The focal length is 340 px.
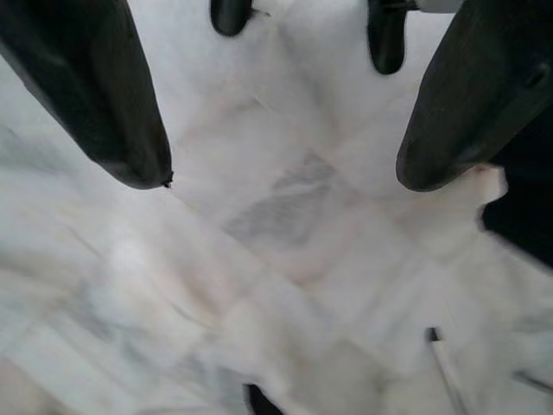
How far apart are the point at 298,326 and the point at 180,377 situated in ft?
0.973

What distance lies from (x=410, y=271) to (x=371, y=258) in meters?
0.111

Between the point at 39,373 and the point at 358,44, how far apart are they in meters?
0.965

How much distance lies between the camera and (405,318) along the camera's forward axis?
33.56 inches

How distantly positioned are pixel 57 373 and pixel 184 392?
0.284 m

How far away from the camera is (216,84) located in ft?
2.018

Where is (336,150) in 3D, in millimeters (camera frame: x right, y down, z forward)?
(118, -124, 696)

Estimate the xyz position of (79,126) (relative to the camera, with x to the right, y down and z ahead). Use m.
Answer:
(-0.037, -0.016, 0.065)

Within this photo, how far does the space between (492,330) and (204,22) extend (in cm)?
98.3

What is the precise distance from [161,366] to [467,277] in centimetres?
76.0

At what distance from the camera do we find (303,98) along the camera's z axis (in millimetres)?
651

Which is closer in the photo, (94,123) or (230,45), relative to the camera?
(94,123)

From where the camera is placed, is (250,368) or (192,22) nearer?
(192,22)

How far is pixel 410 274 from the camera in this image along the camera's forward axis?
0.834m

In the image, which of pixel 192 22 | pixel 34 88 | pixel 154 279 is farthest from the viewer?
pixel 154 279

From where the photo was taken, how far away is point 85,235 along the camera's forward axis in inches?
25.86

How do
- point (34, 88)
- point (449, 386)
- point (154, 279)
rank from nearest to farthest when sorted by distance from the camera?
point (34, 88) → point (154, 279) → point (449, 386)

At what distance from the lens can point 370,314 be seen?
0.838m

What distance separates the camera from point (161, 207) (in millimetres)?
660

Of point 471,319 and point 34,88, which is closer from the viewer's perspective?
point 34,88

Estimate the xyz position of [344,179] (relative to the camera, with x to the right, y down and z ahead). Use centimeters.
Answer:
(13.9, -6.9, 72.5)

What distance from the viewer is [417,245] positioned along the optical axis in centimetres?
82.4

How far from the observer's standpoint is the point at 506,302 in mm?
885
